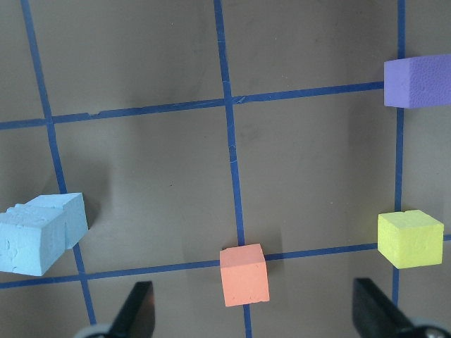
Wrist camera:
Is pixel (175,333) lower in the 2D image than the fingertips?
yes
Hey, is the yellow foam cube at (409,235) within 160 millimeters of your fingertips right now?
no
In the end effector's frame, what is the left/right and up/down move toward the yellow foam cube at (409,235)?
right 228 millimeters and down 60 millimeters
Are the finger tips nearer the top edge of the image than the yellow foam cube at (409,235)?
no
